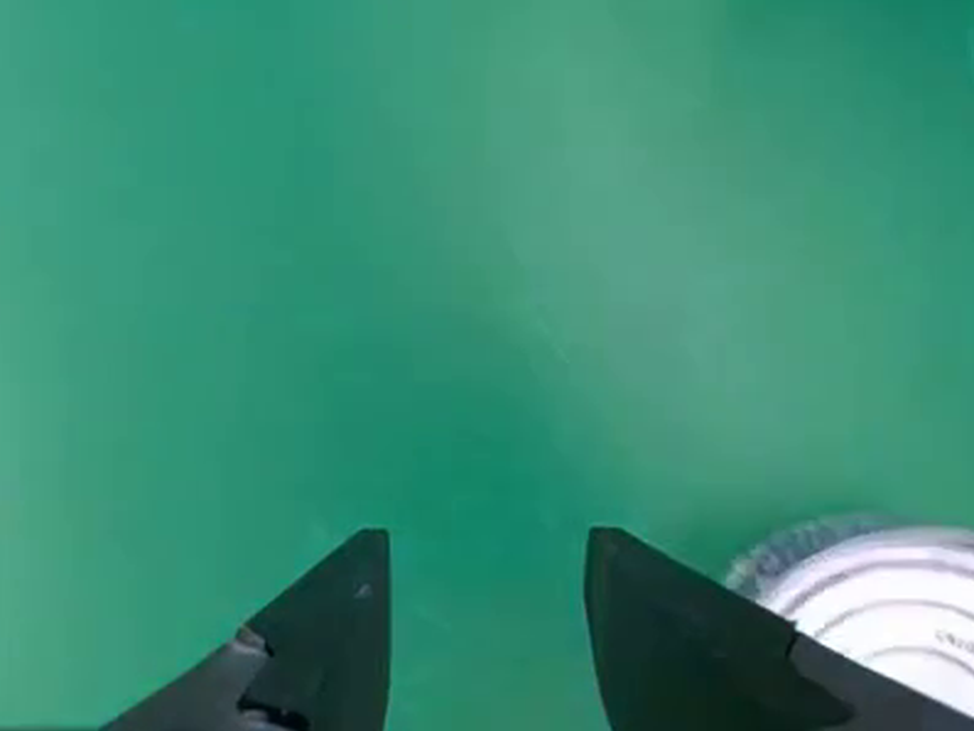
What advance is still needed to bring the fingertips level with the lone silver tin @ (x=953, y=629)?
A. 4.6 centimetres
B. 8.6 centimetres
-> A
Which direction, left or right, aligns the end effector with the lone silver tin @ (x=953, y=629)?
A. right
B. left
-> A
